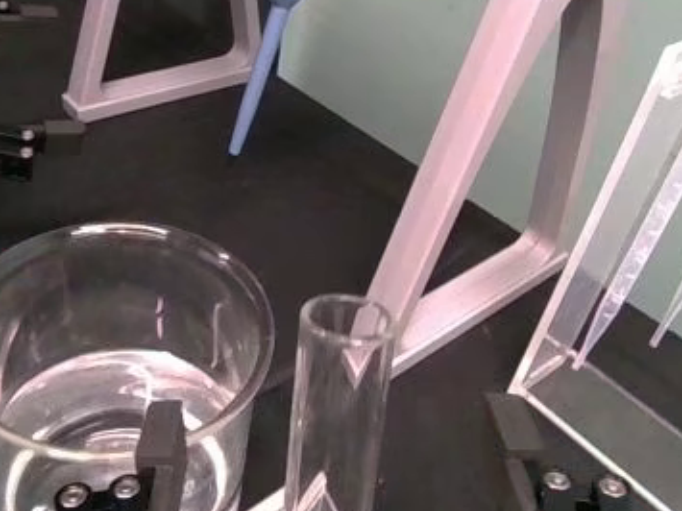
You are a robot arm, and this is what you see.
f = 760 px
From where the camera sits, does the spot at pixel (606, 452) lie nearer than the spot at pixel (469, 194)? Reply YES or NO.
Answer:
YES.
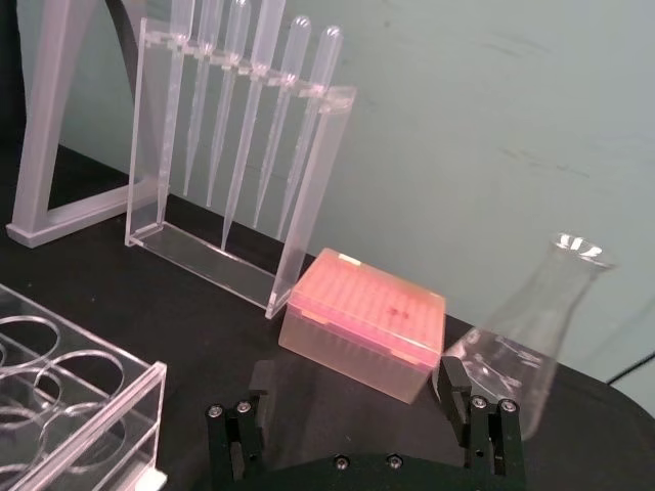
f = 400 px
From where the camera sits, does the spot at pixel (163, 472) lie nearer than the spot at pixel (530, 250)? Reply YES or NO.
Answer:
YES.
